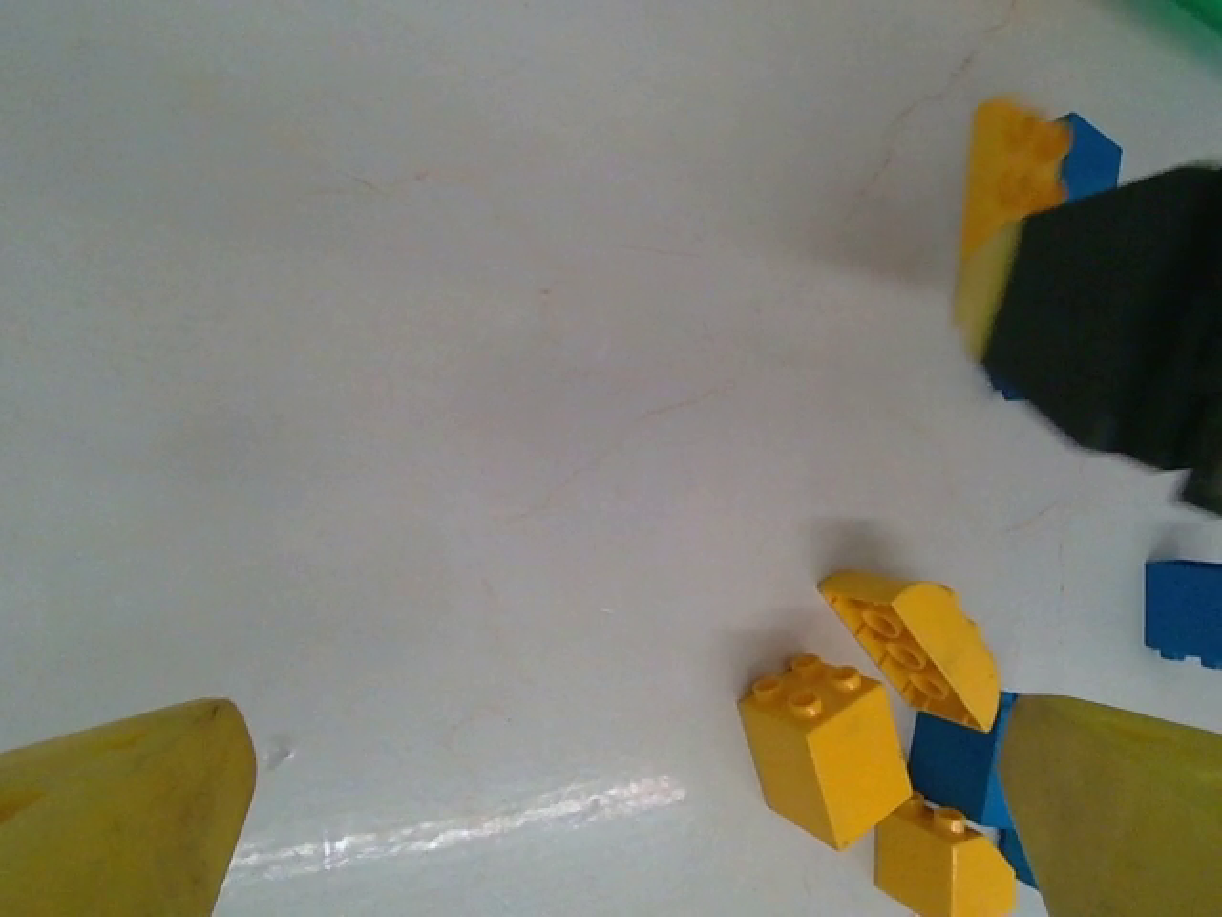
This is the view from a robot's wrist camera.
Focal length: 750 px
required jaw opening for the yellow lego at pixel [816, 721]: 0.042 meters
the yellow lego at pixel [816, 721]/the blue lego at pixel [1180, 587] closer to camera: The yellow lego
